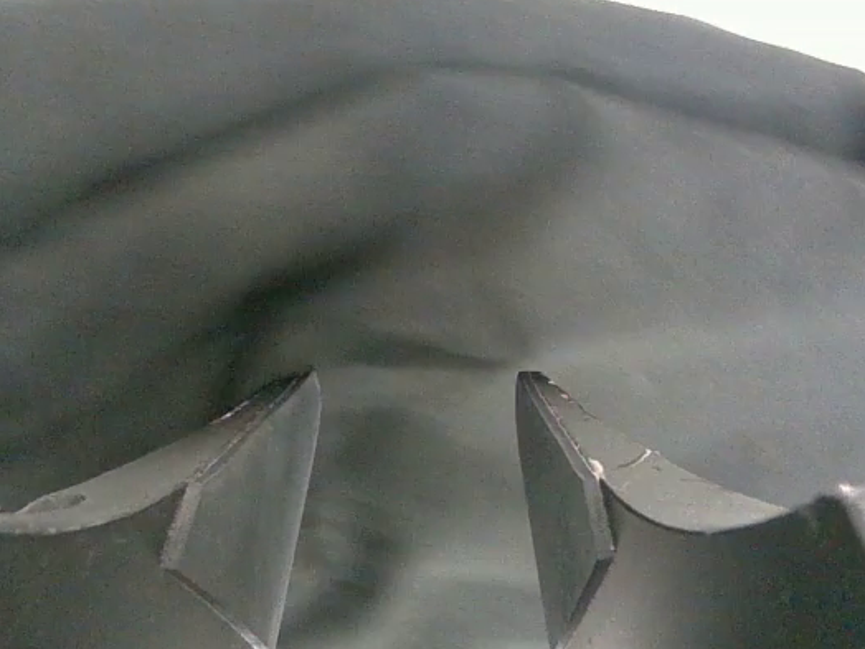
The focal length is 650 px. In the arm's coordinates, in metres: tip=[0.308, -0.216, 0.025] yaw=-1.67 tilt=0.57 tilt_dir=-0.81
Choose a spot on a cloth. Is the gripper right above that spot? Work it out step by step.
Cloth: at (446, 157)
Where the gripper would land: (414, 369)
Gap right in the picture ≈ 0.010 m
Gap up in the picture ≈ 0.049 m
Picture right, in the arm's axes = (cos(yaw), sin(yaw)) = (cos(-1.67), sin(-1.67)) = (-0.099, -0.995)
Picture up, in the arm's axes = (-sin(yaw), cos(yaw)) = (0.995, -0.099)
Move = gap right × picture right + gap up × picture up = 0.010 × (-0.099, -0.995) + 0.049 × (0.995, -0.099) = (0.048, -0.015) m
New position = tip + move = (0.308, -0.216) + (0.048, -0.015) = (0.356, -0.231) m
Distance to move = √(0.048² + (-0.015)²) = 0.050 m
Lined up (within 0.02 m)? 0.050 ≥ 0.02, so no
